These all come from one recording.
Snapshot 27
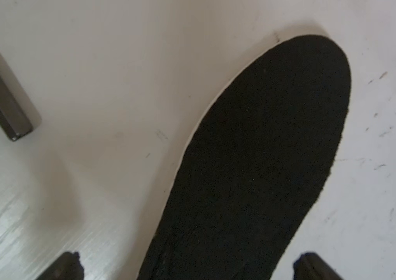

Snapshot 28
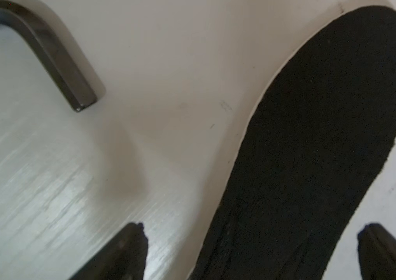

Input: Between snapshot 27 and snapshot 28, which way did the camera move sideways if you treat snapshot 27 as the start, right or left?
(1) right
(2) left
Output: (2) left
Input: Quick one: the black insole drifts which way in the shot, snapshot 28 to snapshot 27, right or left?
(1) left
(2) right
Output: (1) left
